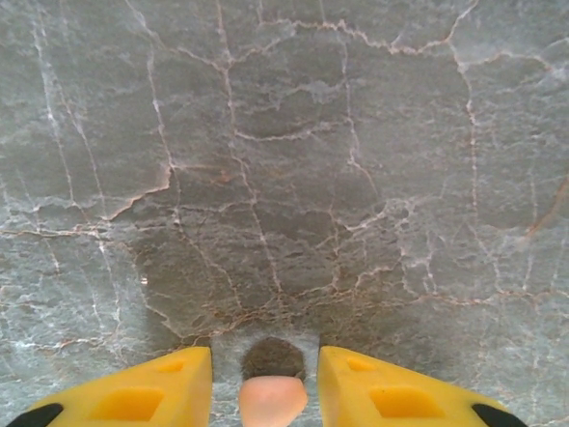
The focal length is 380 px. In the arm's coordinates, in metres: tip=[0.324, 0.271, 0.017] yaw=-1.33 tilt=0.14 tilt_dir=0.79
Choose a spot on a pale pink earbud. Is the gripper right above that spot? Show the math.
Pale pink earbud: at (272, 400)
Going straight down, the gripper lands at: (265, 363)
Error right in the picture ≈ 0.002 m
Error up in the picture ≈ -0.005 m
Picture right, in the arm's axes = (cos(yaw), sin(yaw)) = (cos(-1.33), sin(-1.33)) = (0.238, -0.971)
Picture up, in the arm's axes = (-sin(yaw), cos(yaw)) = (0.971, 0.238)
Move = error right × picture right + error up × picture up = 0.002 × (0.238, -0.971) + (-0.005) × (0.971, 0.238) = (-0.004, -0.003) m
Goal = tip + move = (0.324, 0.271) + (-0.004, -0.003) = (0.320, 0.268) m
Length of the move = √((-0.004)² + (-0.003)²) = 0.005 m
Lined up (within 0.02 m)? 0.005 < 0.02, so yes
